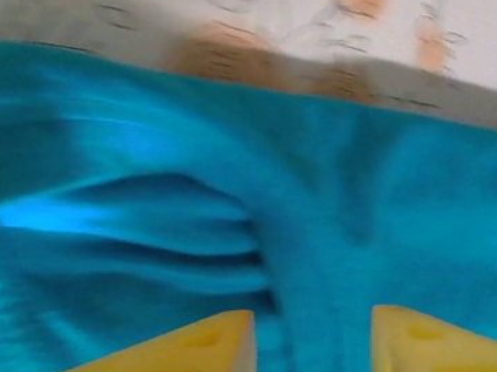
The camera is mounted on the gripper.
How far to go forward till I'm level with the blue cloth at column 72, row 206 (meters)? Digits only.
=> 0.035
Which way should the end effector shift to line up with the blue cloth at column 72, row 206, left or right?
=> left
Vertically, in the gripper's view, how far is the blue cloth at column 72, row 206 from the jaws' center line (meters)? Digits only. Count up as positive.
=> +0.004
